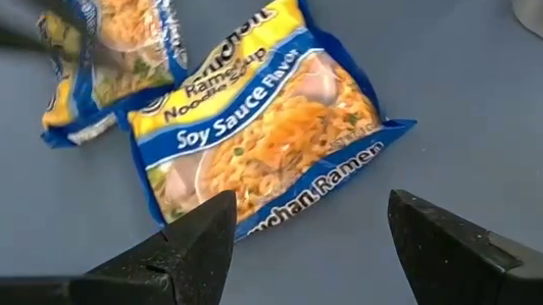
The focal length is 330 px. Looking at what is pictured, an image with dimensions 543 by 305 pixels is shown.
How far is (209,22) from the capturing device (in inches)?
9.43

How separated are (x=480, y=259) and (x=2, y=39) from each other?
7.64 inches

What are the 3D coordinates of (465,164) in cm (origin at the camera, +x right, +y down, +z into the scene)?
(9.5, 0.6, 15.6)

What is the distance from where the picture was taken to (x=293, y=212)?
15.9 cm

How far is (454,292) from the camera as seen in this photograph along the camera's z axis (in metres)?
0.071

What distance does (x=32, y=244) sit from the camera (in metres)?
0.239

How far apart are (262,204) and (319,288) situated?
0.172ft

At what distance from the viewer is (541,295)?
49 millimetres

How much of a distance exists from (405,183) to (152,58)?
0.167 m

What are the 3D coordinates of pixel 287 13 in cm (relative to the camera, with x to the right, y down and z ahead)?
(0.9, -7.7, 18.3)

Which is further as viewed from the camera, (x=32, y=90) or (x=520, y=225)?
(x=32, y=90)

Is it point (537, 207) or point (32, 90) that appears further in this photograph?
point (32, 90)

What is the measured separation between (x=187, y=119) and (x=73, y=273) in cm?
13.1

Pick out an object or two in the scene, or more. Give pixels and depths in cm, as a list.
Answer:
- yellow-and-blue Soy Sauce packet (269, 122): 16.3 cm

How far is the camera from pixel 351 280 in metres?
0.160

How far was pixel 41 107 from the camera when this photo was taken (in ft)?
0.911

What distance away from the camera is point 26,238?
0.797 ft

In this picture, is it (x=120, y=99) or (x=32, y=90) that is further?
(x=32, y=90)
